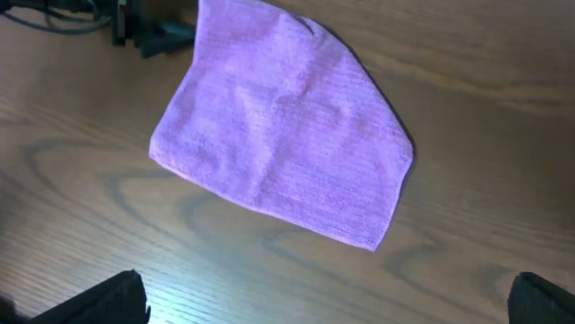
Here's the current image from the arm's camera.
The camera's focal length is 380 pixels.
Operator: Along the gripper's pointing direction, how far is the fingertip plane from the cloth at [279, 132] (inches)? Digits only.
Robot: 13.3
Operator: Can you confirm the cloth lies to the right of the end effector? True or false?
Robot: False
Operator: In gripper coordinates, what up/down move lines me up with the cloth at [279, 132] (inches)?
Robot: down: 3.1
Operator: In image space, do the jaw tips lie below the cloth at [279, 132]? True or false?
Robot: True
